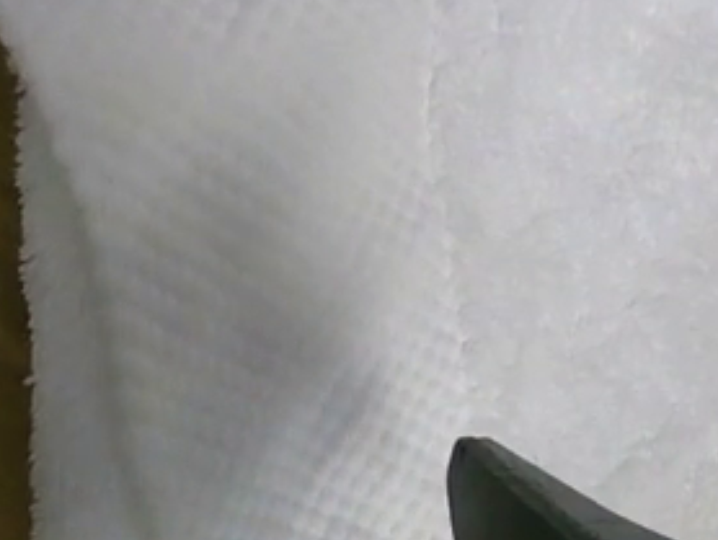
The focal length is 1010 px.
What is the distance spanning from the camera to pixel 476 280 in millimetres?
204

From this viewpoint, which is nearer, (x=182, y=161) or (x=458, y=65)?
(x=182, y=161)

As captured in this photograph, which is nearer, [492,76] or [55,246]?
[55,246]

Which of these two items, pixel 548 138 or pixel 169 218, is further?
pixel 548 138

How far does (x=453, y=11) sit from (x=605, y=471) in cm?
10.2

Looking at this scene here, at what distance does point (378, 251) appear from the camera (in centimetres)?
18.8

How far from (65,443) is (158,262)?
0.109 feet

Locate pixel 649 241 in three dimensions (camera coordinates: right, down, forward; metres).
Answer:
(0.062, -0.006, 0.232)

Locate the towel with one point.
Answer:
(442,187)

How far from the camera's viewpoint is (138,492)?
0.533ft

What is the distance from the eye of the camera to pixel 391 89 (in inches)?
7.36

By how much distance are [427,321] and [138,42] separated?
7.6 cm

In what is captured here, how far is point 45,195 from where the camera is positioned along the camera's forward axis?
15.3 centimetres

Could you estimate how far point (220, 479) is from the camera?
0.171 metres

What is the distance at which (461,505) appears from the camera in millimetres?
150

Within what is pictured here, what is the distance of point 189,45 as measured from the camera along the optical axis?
0.525ft

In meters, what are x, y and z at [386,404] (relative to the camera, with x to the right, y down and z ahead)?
(0.004, 0.025, 0.190)
